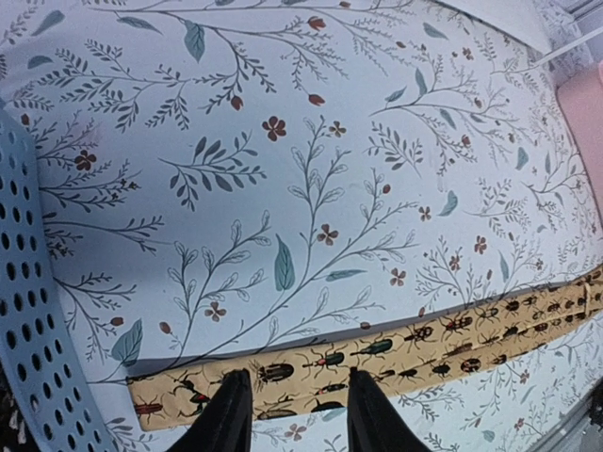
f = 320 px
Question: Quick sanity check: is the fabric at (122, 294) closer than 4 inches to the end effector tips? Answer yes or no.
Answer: no

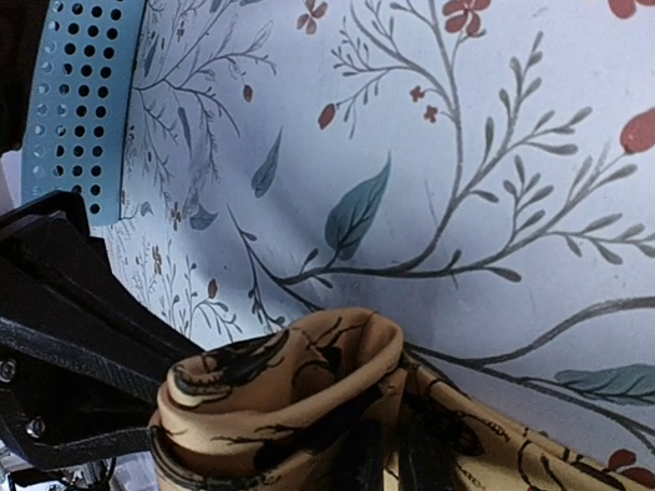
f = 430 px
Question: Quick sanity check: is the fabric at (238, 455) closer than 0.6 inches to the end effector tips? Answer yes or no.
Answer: no

